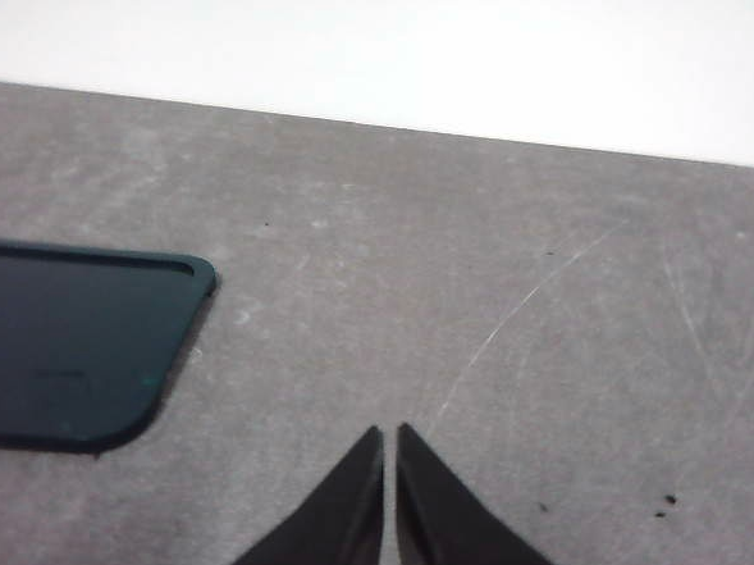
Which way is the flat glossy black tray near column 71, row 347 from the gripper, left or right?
left
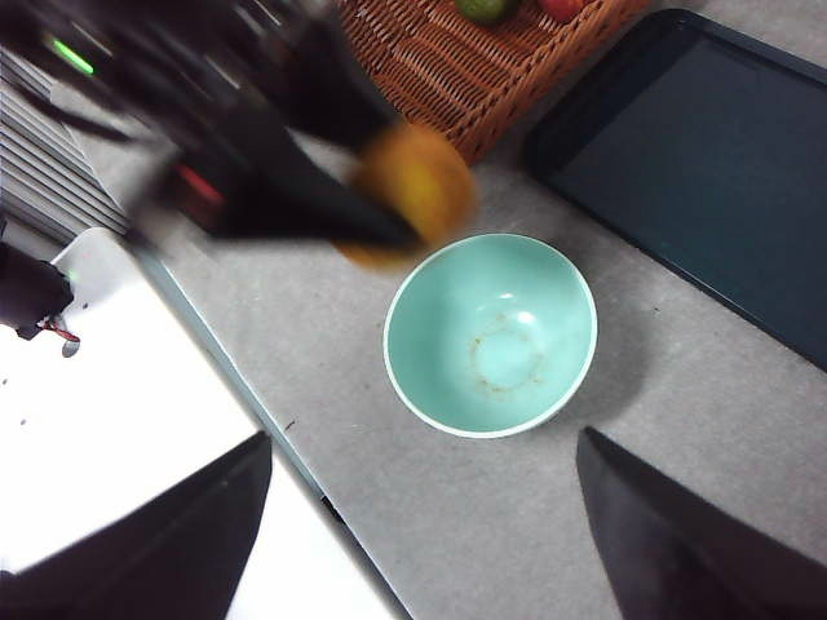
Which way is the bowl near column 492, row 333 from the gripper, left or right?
right
